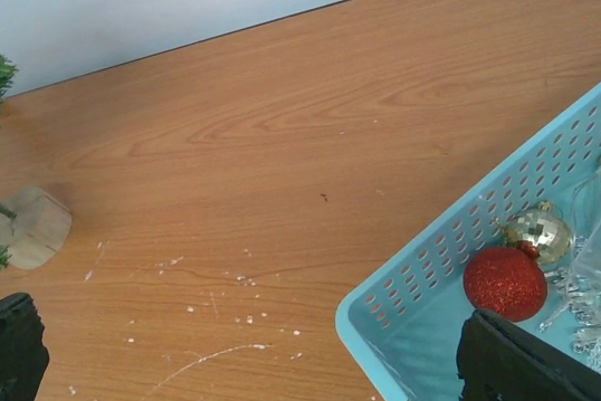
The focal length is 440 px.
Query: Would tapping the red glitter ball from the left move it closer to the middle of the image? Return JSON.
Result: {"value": "no"}
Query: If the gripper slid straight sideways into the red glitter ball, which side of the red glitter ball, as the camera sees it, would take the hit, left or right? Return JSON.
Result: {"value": "left"}
